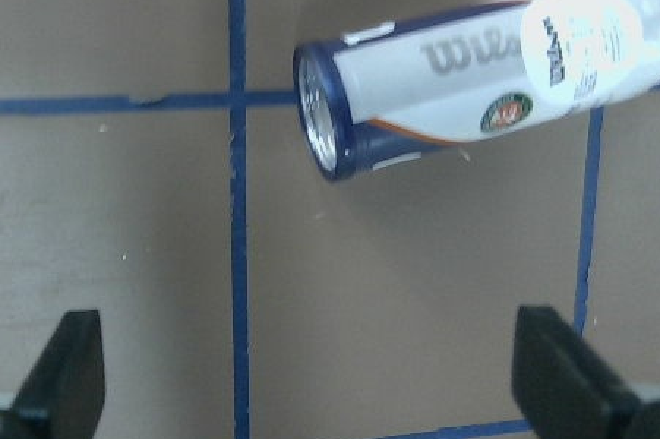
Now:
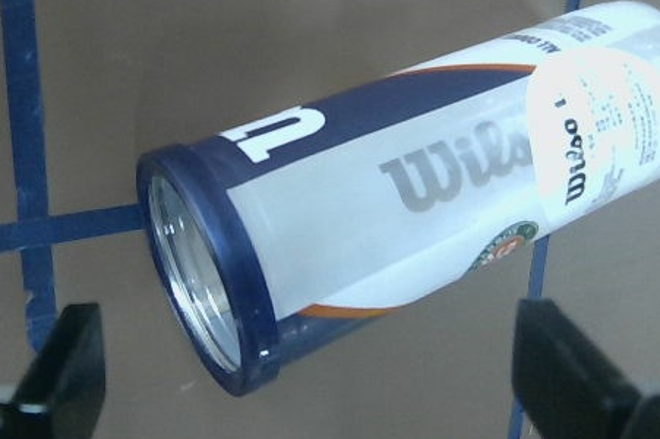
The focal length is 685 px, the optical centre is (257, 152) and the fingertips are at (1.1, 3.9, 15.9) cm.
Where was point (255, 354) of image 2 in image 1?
[342, 153]
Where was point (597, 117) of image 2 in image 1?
[573, 30]
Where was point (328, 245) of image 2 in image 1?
[385, 87]
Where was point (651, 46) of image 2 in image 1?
out of view
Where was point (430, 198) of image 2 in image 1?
[449, 68]
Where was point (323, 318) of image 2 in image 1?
[382, 133]
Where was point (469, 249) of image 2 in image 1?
[477, 103]
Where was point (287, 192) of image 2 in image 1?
[365, 60]
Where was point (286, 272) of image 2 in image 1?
[360, 100]
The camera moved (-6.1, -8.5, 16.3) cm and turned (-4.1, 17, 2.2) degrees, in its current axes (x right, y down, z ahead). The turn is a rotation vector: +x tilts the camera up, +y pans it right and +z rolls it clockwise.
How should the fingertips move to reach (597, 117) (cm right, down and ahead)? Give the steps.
Same point in image 1: (573, 30)
Lens distortion: small
With the camera's turn undone = (573, 30) rotated by (4.1, -17, -2.2) degrees = (348, -17)
Parallax in x = 348 - 597 = -249 px
Pixels from centre = 348 - 257 = 91 px
Depth = (focal length * move right - pixels from centre * move ahead) / parallax = (685 * (-6.1) - 91 * 16.3) / (-249) = (-4178.5 - 1483.3) / (-249) = -5661.8 / (-249) = 22.7 cm
Right of the camera = (x - centre x) * depth / focal length = (597 - 257) * 22.7 / 685 = 11.3 cm
Down from the camera = (y - centre y) * depth / focal length = (117 - 152) * 22.7 / 685 = -1.2 cm
Offset = (right, down, depth) - fingertips = (11.3, -1.2, 22.7) - (1.1, 3.9, 15.9) = (10.2, -5.1, 6.8) cm
Between the fingers? no
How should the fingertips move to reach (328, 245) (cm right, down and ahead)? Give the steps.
Same point in image 1: (385, 87)
Lens distortion: small
With the camera's turn undone = (385, 87) rotated by (4.1, -17, -2.2) degrees = (177, 37)
Parallax in y = 37 - 245 = -208 px
Pixels from centre = 37 - 152 = -115 px
Depth = (focal length * move down - pixels from centre * move ahead) / parallax = (685 * (-8.5) - (-115) * 16.3) / (-208) = (-5822.5 - (-1874.5)) / (-208) = -3948 / (-208) = 19.0 cm
Right of the camera = (x - centre x) * depth / focal length = (328 - 257) * 19.0 / 685 = 2.0 cm
Down from the camera = (y - centre y) * depth / focal length = (245 - 152) * 19.0 / 685 = 2.6 cm
Offset = (right, down, depth) - fingertips = (2.0, 2.6, 19.0) - (1.1, 3.9, 15.9) = (0.9, -1.3, 3.1) cm
Between the fingers? no
